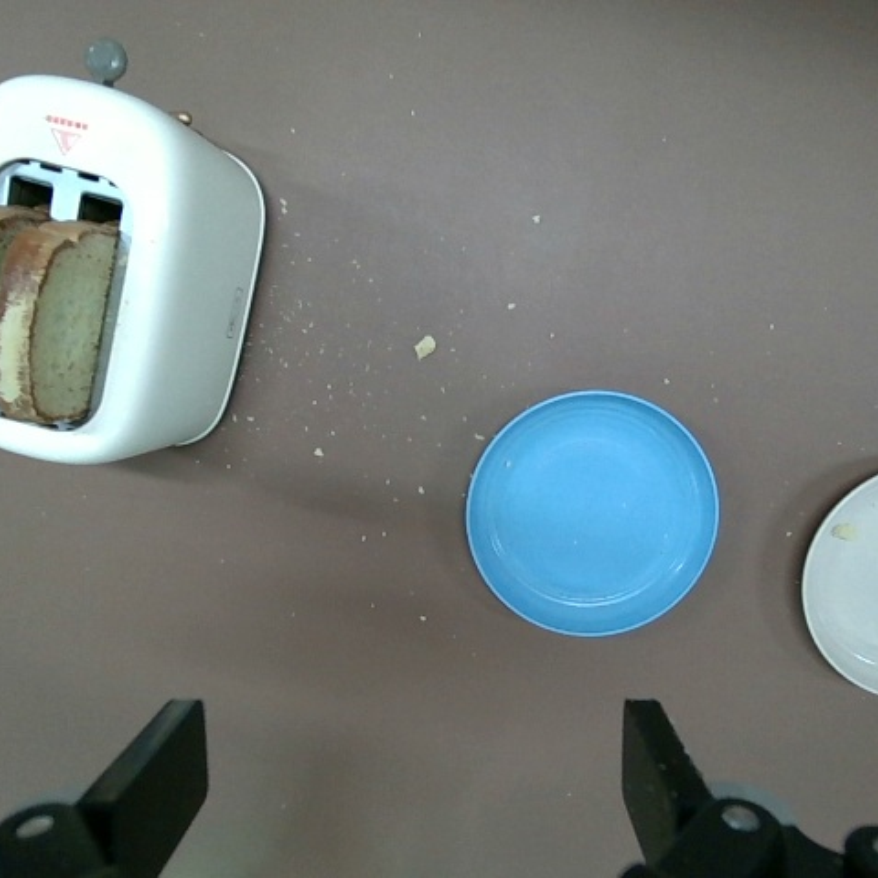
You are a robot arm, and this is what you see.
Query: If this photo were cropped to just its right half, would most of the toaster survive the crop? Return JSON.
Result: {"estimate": "no"}
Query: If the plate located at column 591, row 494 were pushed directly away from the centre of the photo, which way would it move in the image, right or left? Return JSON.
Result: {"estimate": "right"}
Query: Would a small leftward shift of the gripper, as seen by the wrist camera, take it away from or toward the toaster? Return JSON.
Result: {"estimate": "toward"}
